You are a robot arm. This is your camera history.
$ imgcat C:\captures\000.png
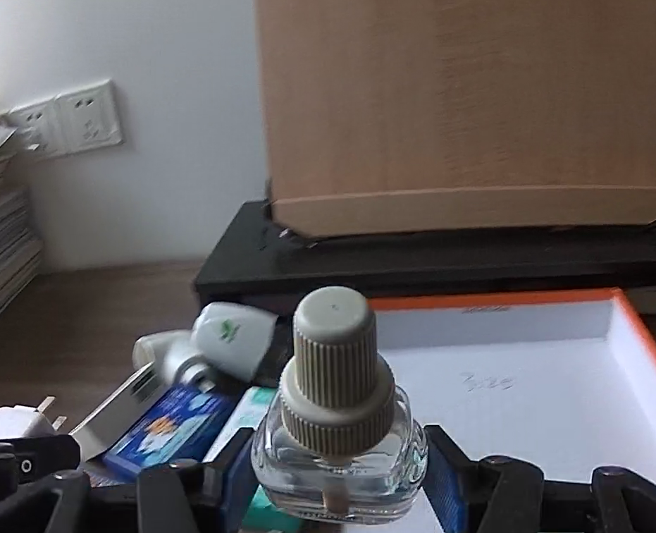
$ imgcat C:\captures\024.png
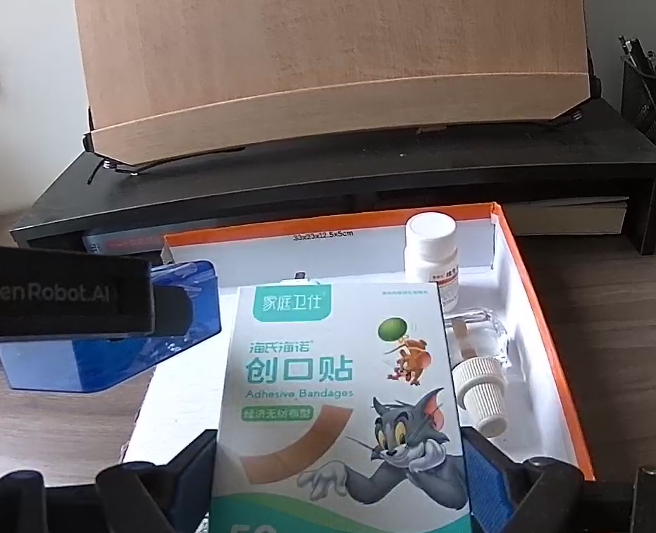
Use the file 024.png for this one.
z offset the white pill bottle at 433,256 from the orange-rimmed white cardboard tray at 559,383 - 86 mm
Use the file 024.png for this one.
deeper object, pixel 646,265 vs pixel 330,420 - Pixel 646,265
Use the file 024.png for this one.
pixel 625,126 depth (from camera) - 350 mm
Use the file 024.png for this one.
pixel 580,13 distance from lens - 328 mm
